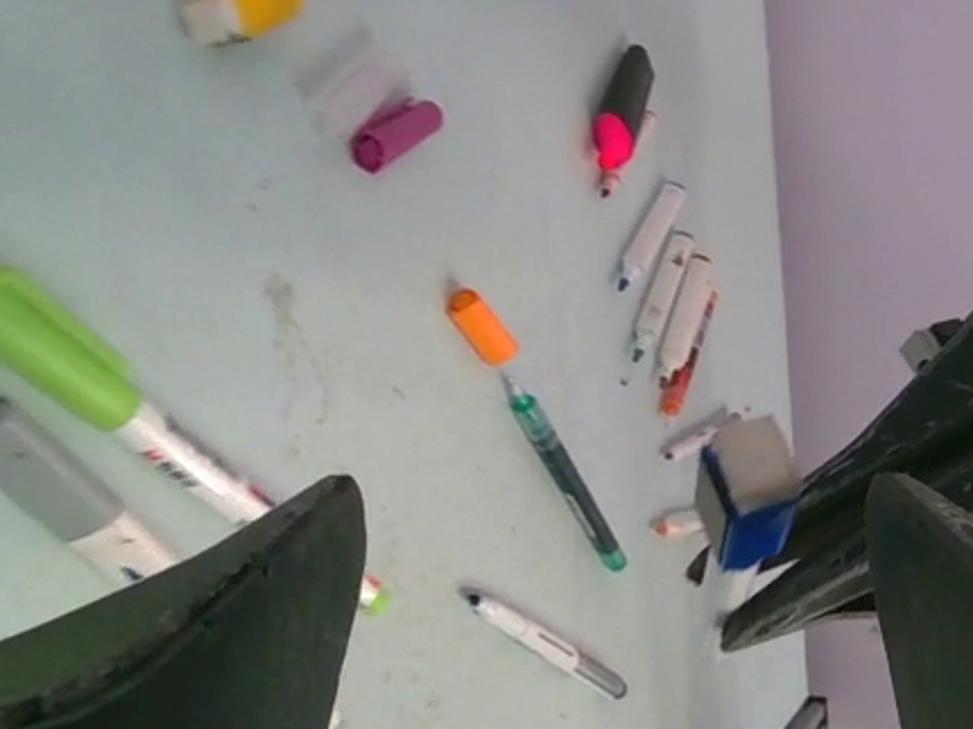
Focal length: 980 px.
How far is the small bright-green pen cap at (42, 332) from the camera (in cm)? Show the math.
Physical size ≈ 1.4 cm
Opposite edges: (15, 372), (60, 307)
Apparent size = √((60 - 15)² + (372 - 307)²) = 79 px
Depth = focal length × physical size / apparent size = 980 × 1.4 / 79 = 17.4 cm
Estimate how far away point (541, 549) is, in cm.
38.3
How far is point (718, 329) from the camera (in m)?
0.63
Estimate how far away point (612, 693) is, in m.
0.42
